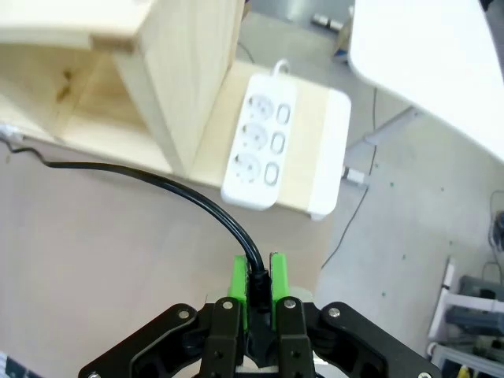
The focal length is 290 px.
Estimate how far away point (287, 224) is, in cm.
43.9
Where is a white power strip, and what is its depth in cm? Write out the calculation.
Location: (254, 171)
Edges: (237, 127), (288, 139)
Span in the image = √((288 - 237)² + (139 - 127)²) = 52 px
Actual span ≈ 6.8 cm
Depth = focal length · actual span / span in the image = 290 · 6.8 / 52 = 37.9 cm
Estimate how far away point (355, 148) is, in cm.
106.2
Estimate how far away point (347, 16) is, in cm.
156.9
